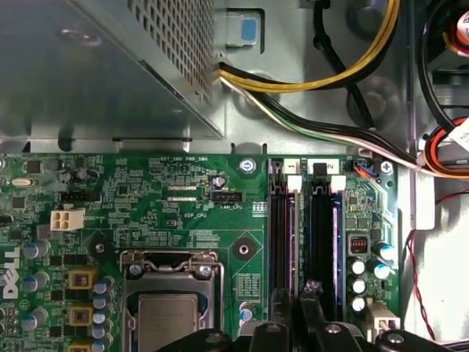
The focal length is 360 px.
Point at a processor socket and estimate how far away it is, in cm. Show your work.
Location: (171, 315)
Edge pixels: (137, 326), (197, 326)
Apparent size = 197 - 137 = 60 px
Actual size ≈ 3.1 cm
Distance from the camera = focal length × actual size / apparent size = 360 × 3.1 / 60 = 18.6 cm
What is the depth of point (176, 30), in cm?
10.0
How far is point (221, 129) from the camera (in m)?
0.180
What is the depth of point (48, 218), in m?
0.185
